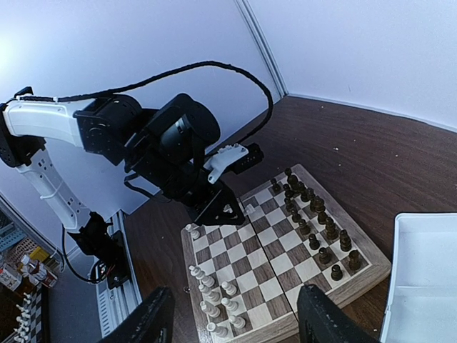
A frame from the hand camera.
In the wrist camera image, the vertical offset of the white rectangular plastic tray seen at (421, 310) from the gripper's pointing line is 15.3 cm down.
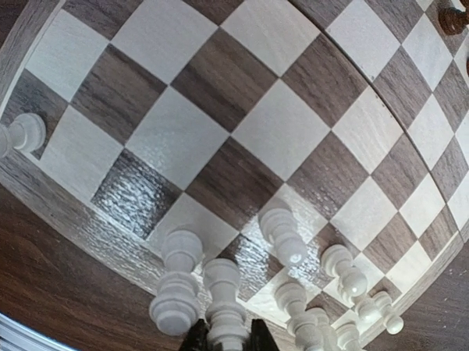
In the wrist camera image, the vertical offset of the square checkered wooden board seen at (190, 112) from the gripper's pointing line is 7.5 cm up.
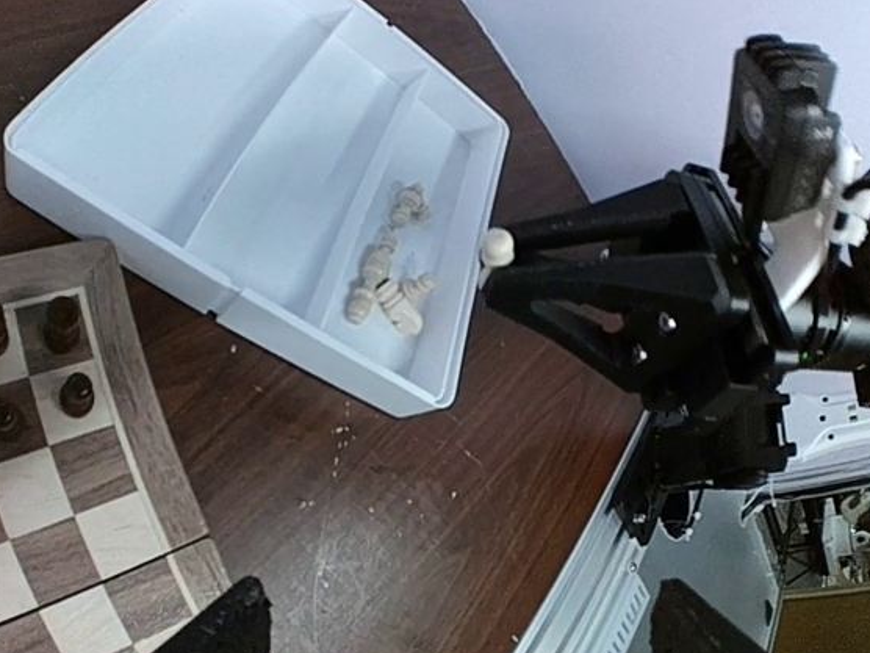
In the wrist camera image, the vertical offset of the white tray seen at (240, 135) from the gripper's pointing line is 8.2 cm up.
